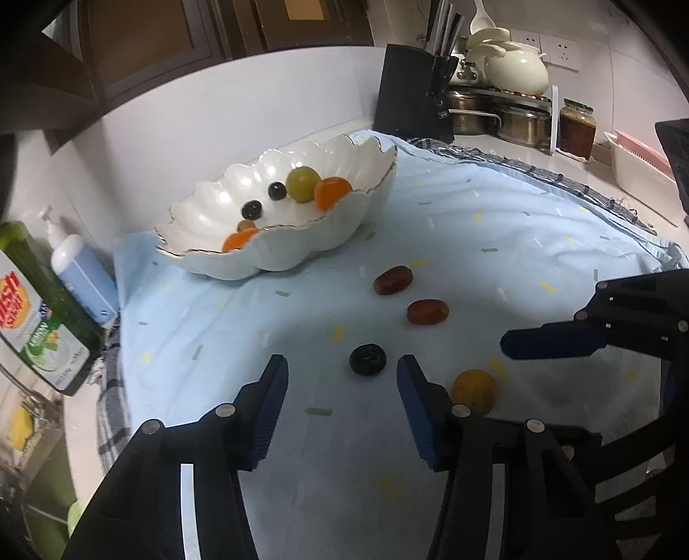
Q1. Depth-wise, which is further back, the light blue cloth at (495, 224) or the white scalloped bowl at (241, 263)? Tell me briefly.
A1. The light blue cloth, by depth.

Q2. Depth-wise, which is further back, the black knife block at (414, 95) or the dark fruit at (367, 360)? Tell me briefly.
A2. The black knife block, by depth.

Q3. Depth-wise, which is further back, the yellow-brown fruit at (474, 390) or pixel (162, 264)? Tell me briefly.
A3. Pixel (162, 264), by depth.

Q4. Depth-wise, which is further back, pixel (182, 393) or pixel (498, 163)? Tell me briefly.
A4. Pixel (498, 163), by depth.

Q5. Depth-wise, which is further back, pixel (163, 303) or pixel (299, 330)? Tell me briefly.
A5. Pixel (163, 303), by depth.

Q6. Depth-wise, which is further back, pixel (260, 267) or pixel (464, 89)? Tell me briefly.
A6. Pixel (464, 89), by depth.

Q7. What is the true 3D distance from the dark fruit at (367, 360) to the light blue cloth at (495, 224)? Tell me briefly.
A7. Approximately 0.203 m.

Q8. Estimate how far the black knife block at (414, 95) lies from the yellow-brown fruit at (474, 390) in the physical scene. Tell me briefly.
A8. Estimated: 0.515 m.

